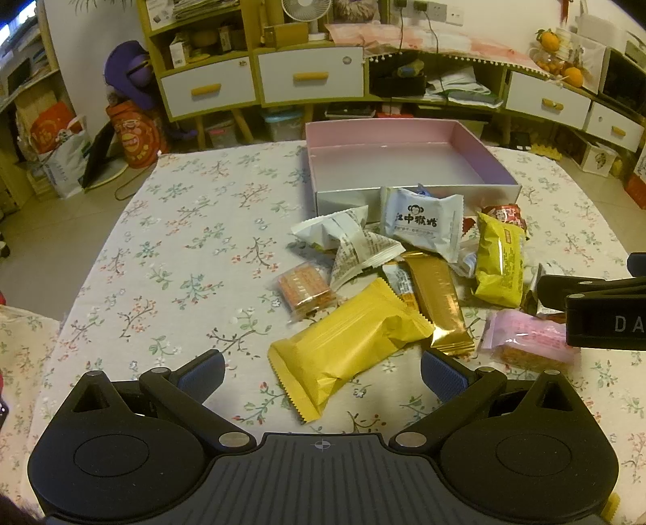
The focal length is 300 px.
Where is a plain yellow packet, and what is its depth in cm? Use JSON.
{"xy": [349, 343], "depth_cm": 20.3}
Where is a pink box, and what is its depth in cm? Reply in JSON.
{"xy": [408, 162], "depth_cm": 40.8}
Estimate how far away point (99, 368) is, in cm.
23.3
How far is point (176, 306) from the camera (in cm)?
27.9
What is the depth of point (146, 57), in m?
0.78
